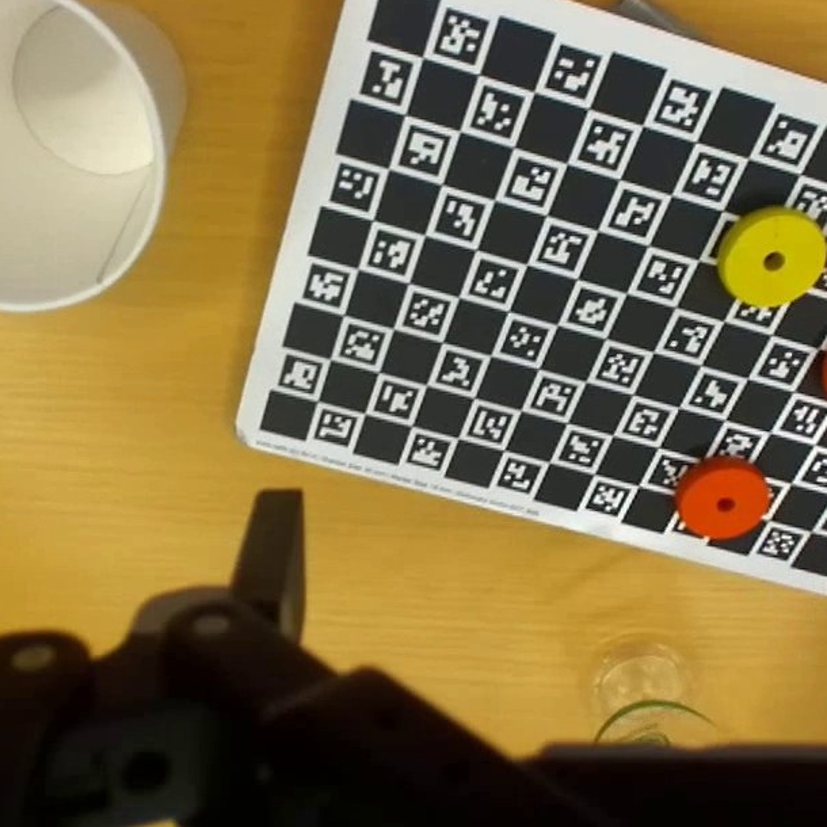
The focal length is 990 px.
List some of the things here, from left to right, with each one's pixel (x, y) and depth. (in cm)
1. red round disc: [719, 498]; 40.7 cm
2. yellow round disc: [769, 258]; 36.4 cm

